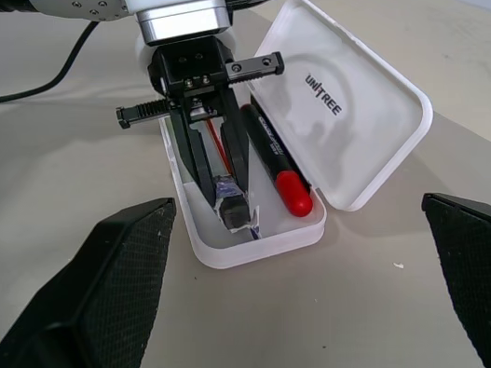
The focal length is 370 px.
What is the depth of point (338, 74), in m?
0.257
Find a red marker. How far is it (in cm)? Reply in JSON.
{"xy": [265, 140], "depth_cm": 29.0}
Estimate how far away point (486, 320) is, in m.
0.073
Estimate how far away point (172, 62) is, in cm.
19.8
